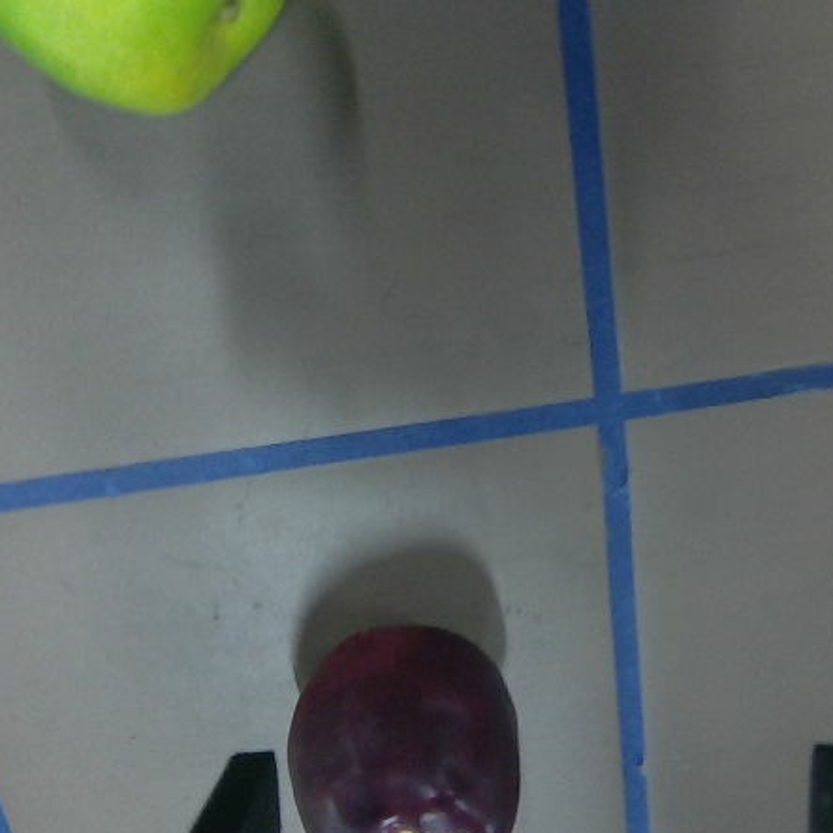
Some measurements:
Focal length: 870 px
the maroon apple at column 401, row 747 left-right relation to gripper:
left
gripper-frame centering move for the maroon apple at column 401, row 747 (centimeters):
left 3.4 / down 3.9
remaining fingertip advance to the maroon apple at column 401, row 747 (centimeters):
9.2
